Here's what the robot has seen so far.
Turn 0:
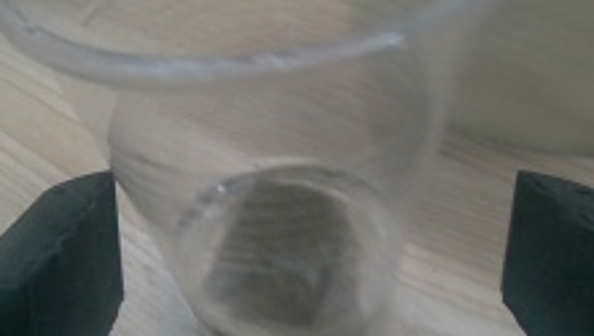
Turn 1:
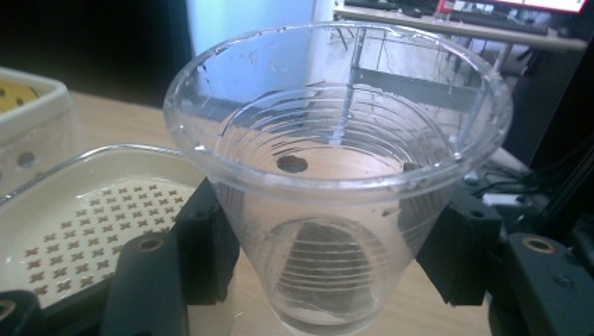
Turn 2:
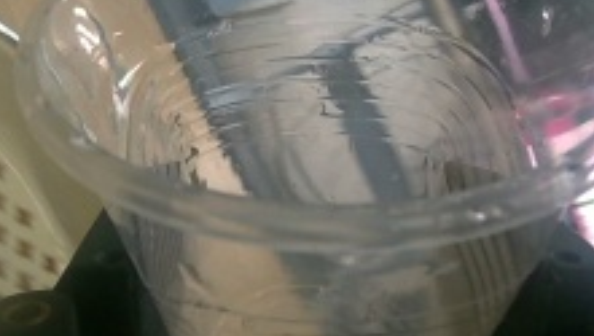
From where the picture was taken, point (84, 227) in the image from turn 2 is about 0.20 m away.
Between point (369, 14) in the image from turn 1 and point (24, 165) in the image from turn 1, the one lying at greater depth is point (369, 14) in the image from turn 1.
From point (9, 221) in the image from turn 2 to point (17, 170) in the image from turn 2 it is 0.02 m.
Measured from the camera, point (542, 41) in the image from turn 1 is 1.27 m away.
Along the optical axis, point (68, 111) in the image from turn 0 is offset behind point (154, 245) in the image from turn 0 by 0.04 m.
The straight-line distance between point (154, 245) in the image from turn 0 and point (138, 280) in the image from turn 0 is 0.01 m.
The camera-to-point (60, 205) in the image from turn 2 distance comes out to 0.20 m.
